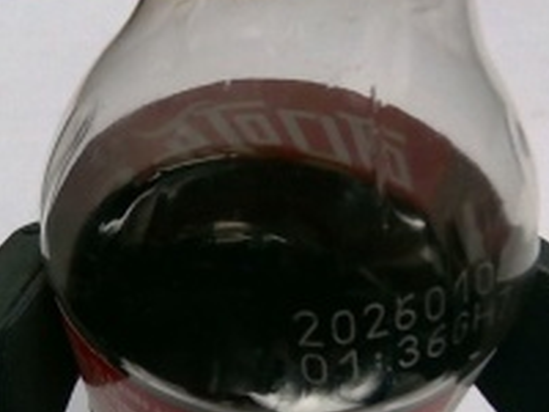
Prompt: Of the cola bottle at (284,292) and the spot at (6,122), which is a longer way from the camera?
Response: the spot at (6,122)

